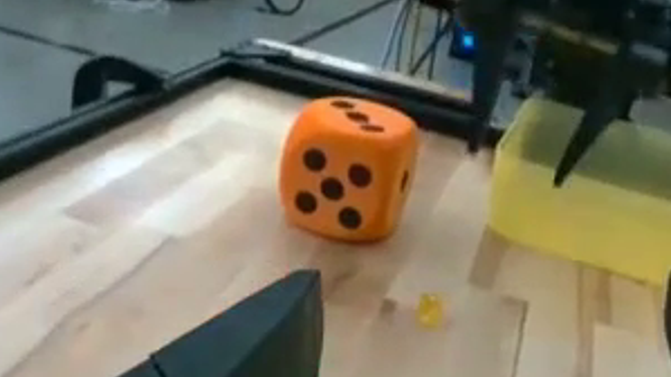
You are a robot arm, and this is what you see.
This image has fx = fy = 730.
The nearer to the camera, of pixel (160, 39) and pixel (28, 364), is pixel (28, 364).
The nearer to the camera, of pixel (539, 286) and pixel (281, 10), is pixel (539, 286).
The nearer to the camera, of pixel (499, 330) and pixel (420, 196), is pixel (499, 330).
The 3D distance between pixel (595, 151) and pixel (539, 286) comes to 0.235 meters.
The camera sees pixel (595, 151) at a depth of 0.677 meters.
